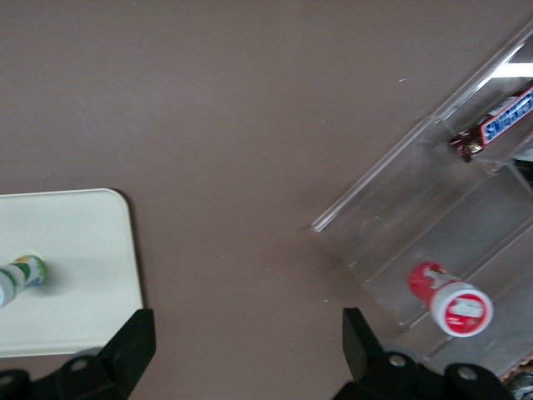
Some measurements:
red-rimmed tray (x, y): Not in this picture
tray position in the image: (x=84, y=242)
